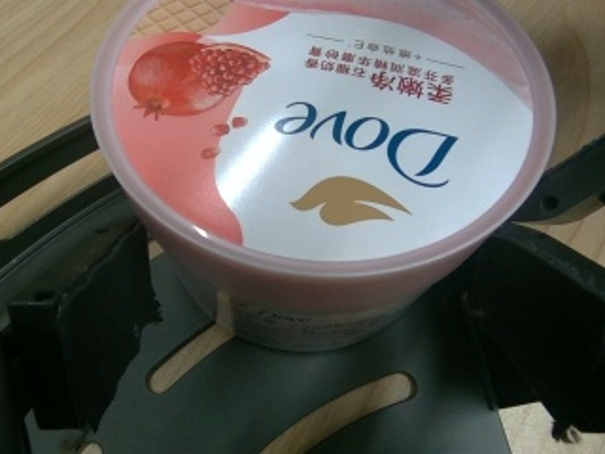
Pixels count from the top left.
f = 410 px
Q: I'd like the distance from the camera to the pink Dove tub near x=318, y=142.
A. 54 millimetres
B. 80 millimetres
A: B.
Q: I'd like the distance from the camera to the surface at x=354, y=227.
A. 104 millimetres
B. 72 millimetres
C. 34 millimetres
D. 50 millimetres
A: B.
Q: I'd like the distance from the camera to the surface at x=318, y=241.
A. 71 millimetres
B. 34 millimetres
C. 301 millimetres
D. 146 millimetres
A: A.
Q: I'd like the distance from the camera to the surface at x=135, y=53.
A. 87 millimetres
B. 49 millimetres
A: A.
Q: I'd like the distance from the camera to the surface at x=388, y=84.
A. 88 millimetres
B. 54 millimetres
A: A.
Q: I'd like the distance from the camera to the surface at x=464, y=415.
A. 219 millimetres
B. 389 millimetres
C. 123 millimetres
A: C.
